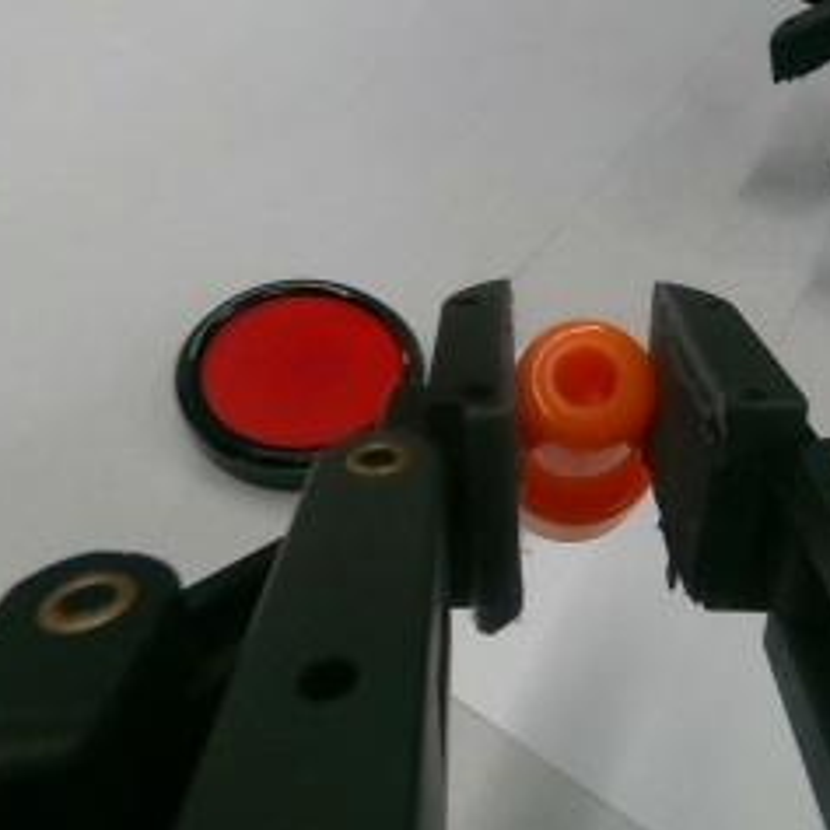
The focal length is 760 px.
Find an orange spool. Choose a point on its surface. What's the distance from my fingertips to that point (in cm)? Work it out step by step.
Where the fingertips would meet: pixel (562, 387), depth: about 10.8 cm
Orange spool: pixel (586, 379), depth: about 10.9 cm
Forward = object depth - fingertip depth = 10.9 - 10.8 = 0.1 cm
Right of the fingertips: about 0.3 cm
Down from the fingertips: about -0.1 cm
Distance = sqrt(forward^2 + right^2 + down^2) = sqrt(0.1^2 + 0.3^2 + (-0.1)^2) = 0.3 cm
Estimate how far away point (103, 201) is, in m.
0.26
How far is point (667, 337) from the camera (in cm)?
10.5
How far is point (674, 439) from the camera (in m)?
0.10
